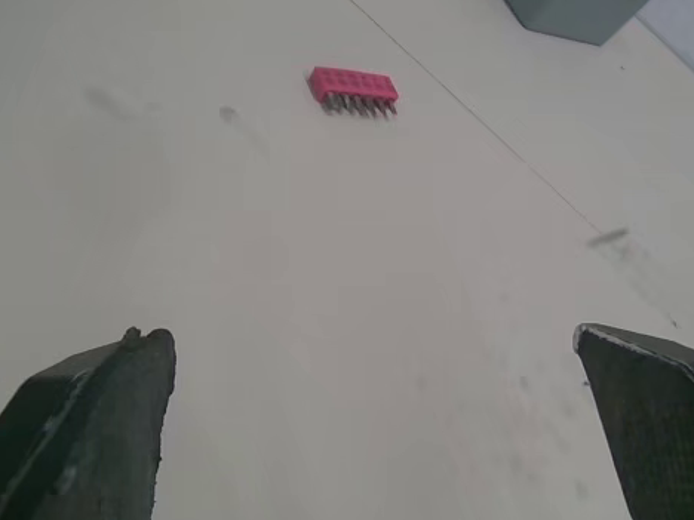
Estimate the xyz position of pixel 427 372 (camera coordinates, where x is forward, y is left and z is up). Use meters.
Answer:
(0.224, -0.031, -0.044)

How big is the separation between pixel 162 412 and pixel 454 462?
13.5 cm

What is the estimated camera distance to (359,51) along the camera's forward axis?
0.33m

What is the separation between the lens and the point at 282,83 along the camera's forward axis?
0.931 ft

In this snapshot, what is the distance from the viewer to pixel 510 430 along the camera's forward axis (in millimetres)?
224

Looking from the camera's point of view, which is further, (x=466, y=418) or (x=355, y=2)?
(x=355, y=2)

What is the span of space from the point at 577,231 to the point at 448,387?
166mm

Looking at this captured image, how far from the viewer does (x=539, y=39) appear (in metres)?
0.47

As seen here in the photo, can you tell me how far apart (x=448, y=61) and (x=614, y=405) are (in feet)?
1.08

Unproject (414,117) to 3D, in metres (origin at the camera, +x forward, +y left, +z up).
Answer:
(0.324, -0.037, 0.078)

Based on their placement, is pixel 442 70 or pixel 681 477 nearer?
pixel 681 477

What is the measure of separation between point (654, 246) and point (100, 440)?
385 mm

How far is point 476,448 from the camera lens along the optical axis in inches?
8.33

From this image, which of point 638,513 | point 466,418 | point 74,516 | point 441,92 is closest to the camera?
point 74,516

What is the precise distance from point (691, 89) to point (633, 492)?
0.63m

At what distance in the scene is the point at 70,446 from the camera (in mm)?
60

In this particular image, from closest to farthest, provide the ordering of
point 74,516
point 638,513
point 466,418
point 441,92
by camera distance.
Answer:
point 74,516, point 638,513, point 466,418, point 441,92

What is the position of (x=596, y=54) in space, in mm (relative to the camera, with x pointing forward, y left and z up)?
(516, -219, 180)

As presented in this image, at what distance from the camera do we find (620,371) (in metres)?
0.09

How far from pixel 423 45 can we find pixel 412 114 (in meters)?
0.08

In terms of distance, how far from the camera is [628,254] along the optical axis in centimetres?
35.5

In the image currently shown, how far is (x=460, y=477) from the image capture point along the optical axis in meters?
0.20
